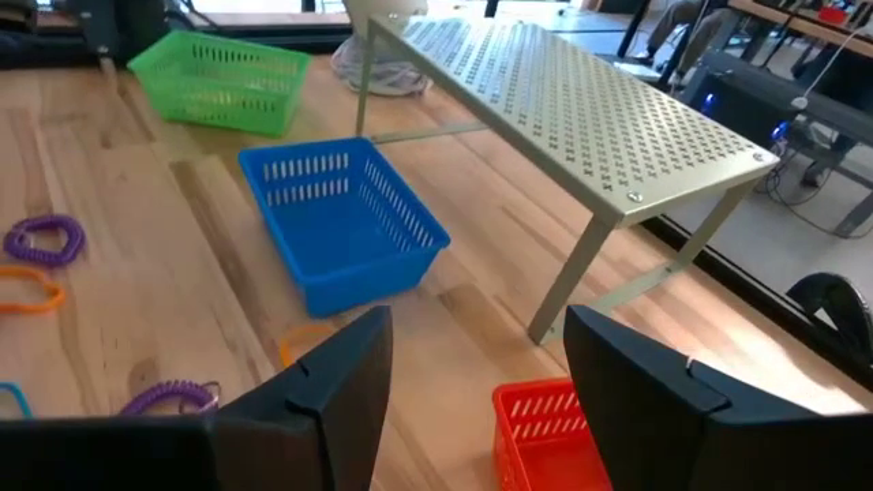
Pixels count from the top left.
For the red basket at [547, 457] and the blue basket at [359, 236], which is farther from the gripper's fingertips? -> The blue basket.
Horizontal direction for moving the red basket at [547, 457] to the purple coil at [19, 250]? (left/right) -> Left.
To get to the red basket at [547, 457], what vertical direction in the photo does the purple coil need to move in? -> Down.
